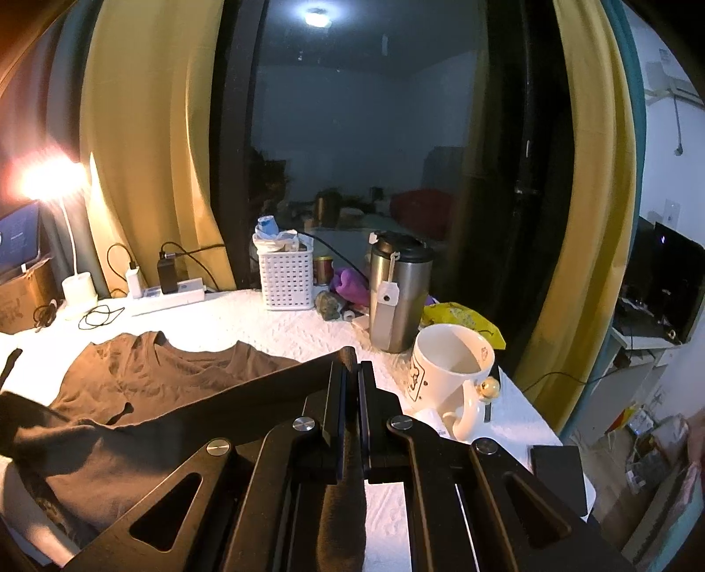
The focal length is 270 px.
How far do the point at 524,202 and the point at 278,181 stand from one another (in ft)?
2.232

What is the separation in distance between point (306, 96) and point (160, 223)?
0.407m

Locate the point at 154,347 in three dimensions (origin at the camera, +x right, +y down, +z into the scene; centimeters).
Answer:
(-30.8, 7.2, 34.4)

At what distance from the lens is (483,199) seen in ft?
2.331

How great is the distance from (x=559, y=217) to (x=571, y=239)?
0.305ft

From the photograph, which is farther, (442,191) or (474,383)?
(442,191)

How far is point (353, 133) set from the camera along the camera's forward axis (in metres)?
0.528

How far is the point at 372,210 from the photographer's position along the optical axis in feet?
2.061

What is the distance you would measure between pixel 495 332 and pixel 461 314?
2.63 inches

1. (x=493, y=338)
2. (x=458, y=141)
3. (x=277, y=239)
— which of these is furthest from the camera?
(x=458, y=141)

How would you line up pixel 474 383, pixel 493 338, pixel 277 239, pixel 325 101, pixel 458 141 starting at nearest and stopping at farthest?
pixel 474 383 → pixel 493 338 → pixel 277 239 → pixel 325 101 → pixel 458 141

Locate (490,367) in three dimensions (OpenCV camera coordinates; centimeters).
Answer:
(14.8, 7.0, 25.7)

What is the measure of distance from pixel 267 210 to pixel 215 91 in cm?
29.2

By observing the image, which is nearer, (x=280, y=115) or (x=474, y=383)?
(x=474, y=383)

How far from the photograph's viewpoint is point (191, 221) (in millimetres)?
457

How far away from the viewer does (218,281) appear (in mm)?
533

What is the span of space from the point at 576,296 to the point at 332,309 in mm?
616

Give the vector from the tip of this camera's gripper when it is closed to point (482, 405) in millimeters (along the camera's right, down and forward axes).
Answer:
(123, 61, 93)

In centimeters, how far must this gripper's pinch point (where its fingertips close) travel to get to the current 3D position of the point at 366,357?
26.4

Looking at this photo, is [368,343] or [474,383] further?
[368,343]

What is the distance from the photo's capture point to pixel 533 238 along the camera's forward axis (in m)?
0.666

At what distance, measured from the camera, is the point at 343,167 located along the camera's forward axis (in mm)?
557

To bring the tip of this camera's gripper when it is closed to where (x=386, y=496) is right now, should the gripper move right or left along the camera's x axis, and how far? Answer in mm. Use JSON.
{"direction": "right", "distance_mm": 32}

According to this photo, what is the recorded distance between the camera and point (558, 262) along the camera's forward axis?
557 millimetres

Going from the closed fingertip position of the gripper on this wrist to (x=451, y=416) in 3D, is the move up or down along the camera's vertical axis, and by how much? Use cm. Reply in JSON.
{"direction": "down", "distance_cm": 9.1}

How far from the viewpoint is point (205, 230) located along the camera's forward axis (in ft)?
1.496

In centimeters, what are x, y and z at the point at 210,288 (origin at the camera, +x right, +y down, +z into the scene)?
(-30.5, -2.9, 53.9)
